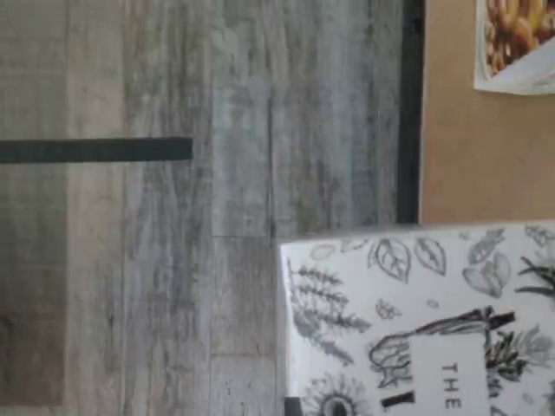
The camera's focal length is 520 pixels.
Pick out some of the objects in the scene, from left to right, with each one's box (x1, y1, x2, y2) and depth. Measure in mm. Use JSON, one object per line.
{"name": "dark green strip", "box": [0, 137, 193, 164], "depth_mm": 426}
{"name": "brown cardboard box", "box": [421, 0, 555, 224], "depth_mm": 348}
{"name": "white illustrated book", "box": [474, 0, 555, 95], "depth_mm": 283}

